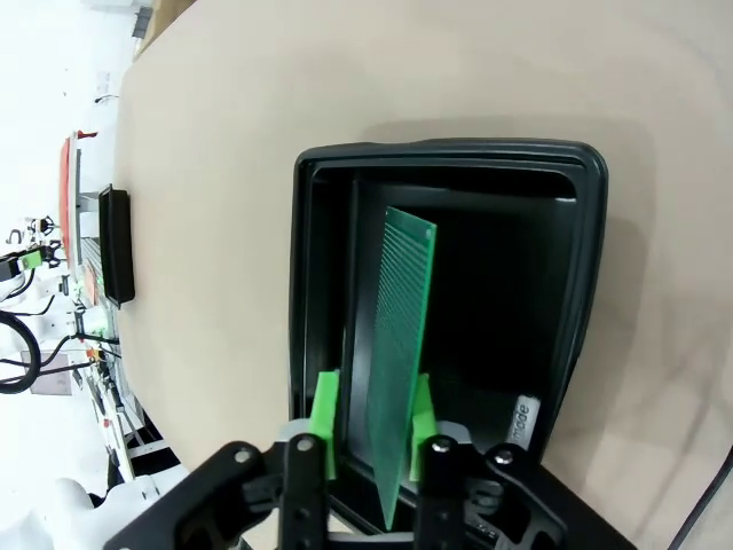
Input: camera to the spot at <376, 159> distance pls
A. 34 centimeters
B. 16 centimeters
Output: B.
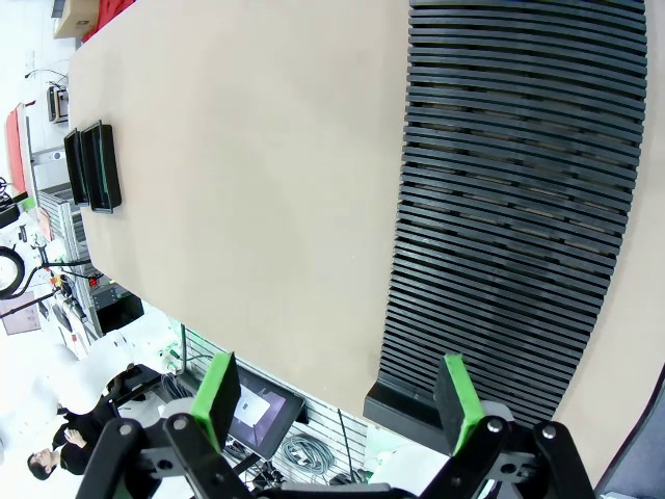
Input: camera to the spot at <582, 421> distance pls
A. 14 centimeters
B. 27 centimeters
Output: B.
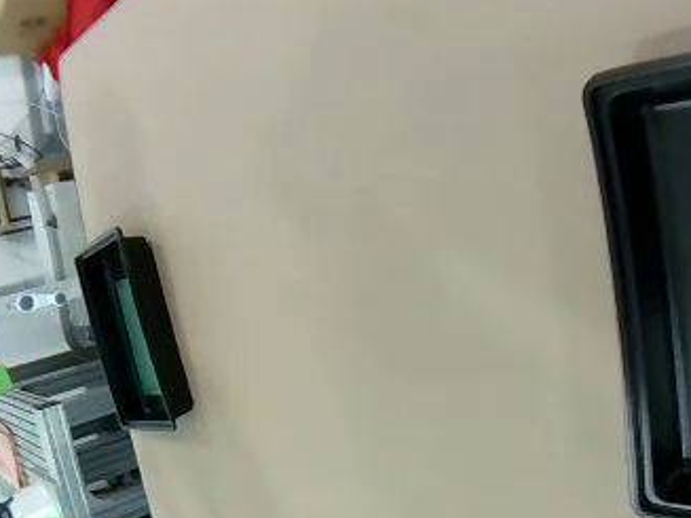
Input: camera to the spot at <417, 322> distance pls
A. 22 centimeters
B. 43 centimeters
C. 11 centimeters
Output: B.
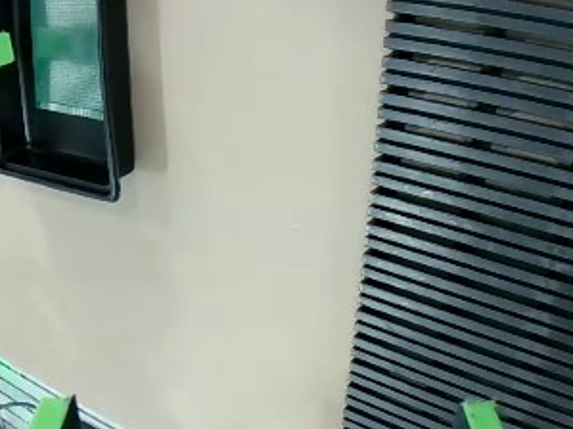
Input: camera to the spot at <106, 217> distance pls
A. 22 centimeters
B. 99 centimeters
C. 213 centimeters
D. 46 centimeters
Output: D.
